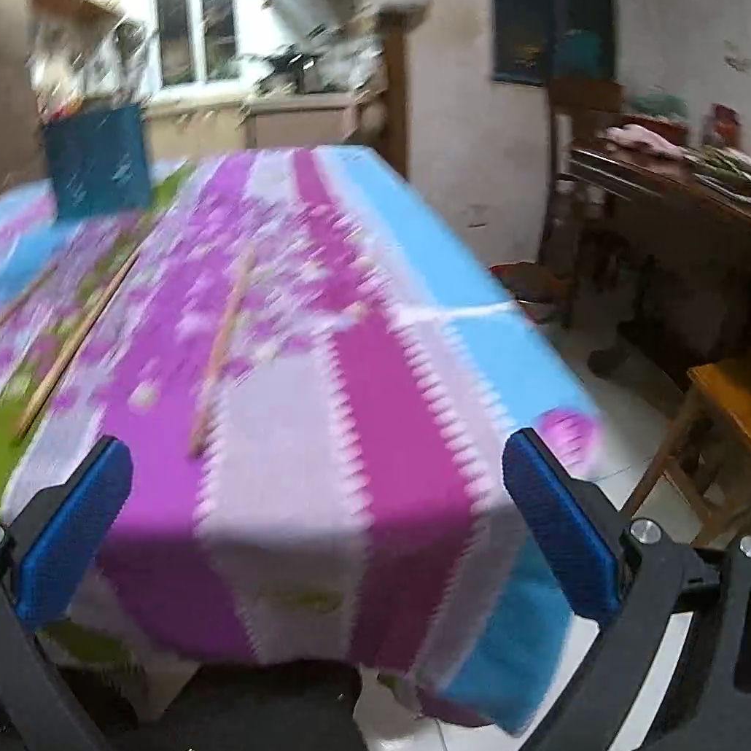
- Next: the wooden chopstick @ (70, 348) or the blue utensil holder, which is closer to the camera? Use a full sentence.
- The wooden chopstick @ (70, 348) and the blue utensil holder differ in depth, and the closer of them is the wooden chopstick.
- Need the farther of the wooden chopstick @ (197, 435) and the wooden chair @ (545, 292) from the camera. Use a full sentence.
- Measured from the camera, the farther of the wooden chopstick @ (197, 435) and the wooden chair @ (545, 292) is the wooden chair.
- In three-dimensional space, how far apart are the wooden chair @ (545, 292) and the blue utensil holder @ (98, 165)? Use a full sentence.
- Measured point to point, the wooden chair @ (545, 292) and the blue utensil holder @ (98, 165) are 165 cm apart.
